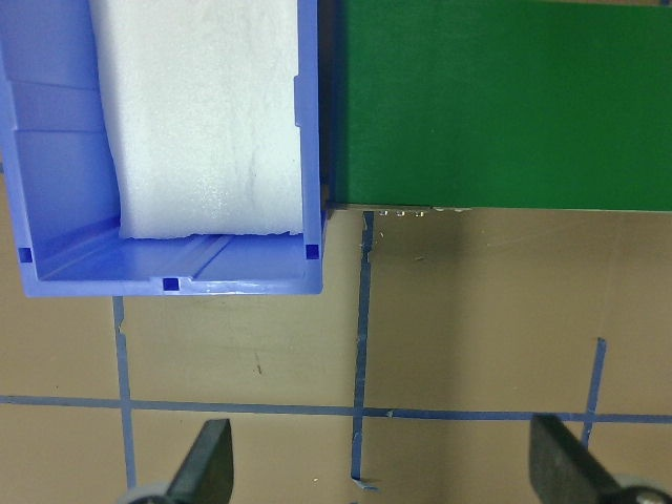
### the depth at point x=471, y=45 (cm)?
34.9 cm.

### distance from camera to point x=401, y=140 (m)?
0.364 m.

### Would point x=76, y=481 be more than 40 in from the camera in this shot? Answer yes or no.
No.

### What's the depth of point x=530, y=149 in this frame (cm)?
36.5 cm.

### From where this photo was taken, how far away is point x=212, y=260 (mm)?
363 mm.

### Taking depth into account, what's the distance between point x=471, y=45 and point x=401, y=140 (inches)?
3.2 in.

